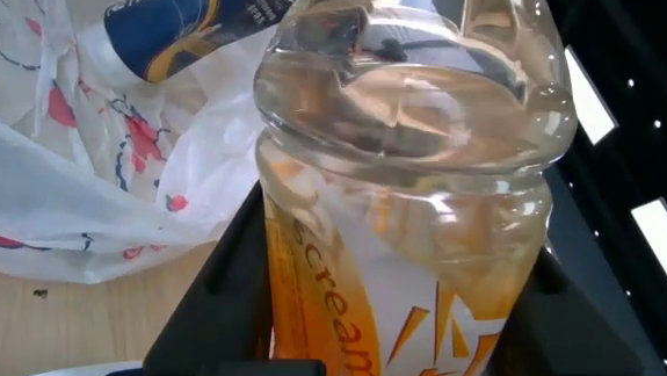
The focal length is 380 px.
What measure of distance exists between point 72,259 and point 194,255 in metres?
0.140

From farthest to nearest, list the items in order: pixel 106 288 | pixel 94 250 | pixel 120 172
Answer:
pixel 120 172 > pixel 106 288 > pixel 94 250

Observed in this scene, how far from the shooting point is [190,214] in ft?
0.906

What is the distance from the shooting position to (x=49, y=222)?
0.166 m

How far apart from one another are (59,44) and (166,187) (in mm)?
115

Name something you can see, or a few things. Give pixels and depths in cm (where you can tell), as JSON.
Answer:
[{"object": "bag", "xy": [79, 172], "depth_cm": 17.7}, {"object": "blue tube", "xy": [195, 21], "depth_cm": 25.9}, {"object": "bottle", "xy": [410, 219]}]

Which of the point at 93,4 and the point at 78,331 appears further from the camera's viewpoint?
the point at 93,4

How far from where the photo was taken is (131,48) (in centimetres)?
26.8

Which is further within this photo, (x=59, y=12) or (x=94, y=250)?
(x=59, y=12)

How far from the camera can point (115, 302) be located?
8.47 inches

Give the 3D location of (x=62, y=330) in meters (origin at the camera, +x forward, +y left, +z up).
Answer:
(0.178, 0.127, -0.067)

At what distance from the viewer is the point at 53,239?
0.167 meters

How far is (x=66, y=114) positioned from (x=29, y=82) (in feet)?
0.080

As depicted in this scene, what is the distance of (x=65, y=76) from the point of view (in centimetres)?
24.7

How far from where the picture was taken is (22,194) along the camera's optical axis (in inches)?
6.18

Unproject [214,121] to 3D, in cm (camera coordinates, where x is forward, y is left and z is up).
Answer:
(33.5, 10.5, 5.8)

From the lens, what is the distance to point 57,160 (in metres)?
0.169

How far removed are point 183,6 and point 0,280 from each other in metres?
0.190
